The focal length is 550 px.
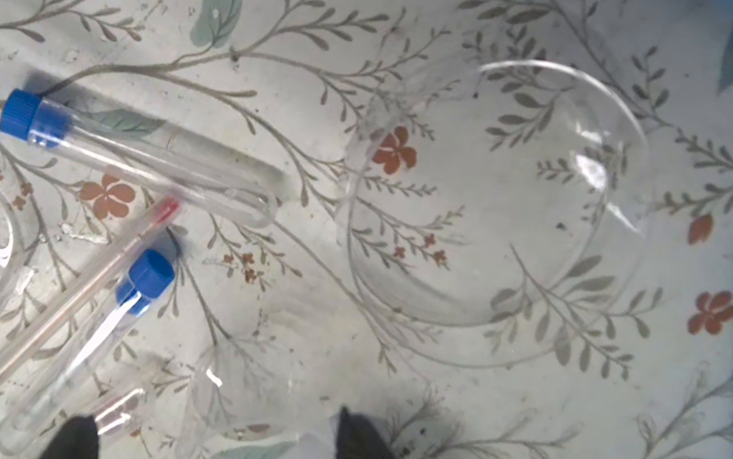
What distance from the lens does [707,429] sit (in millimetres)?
255

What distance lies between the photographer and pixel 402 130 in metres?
0.178

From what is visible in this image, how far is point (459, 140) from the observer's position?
18.4 cm

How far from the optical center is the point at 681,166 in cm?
20.9

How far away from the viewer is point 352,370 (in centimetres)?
20.7

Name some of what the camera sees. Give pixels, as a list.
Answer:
- round beaker (495, 197)
- thin glass rod (56, 316)

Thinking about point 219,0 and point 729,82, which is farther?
point 729,82

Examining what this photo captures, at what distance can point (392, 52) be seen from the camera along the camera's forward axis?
0.167 metres

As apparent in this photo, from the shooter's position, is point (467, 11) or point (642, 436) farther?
point (642, 436)

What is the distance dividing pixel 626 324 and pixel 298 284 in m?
0.116

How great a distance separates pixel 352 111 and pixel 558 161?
0.069 metres

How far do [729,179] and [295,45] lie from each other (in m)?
0.148

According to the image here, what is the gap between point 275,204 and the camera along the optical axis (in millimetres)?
175

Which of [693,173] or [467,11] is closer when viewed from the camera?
[467,11]

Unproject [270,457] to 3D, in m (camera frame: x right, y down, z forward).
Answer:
(-0.037, 0.076, 0.213)

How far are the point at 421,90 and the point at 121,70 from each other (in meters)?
0.091

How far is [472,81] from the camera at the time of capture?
0.583 ft

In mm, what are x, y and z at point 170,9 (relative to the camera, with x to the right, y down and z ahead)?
(-55, -58, 144)
